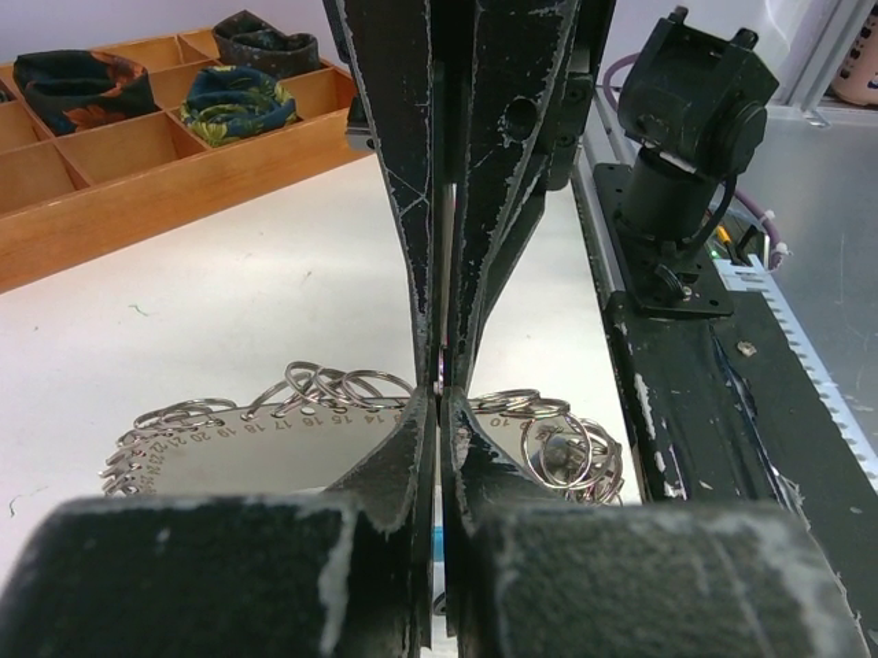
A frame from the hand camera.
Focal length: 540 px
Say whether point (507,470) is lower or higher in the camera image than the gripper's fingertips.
lower
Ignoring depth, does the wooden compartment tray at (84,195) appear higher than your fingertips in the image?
yes
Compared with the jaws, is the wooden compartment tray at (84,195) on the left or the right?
left
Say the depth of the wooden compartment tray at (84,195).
approximately 34.6cm
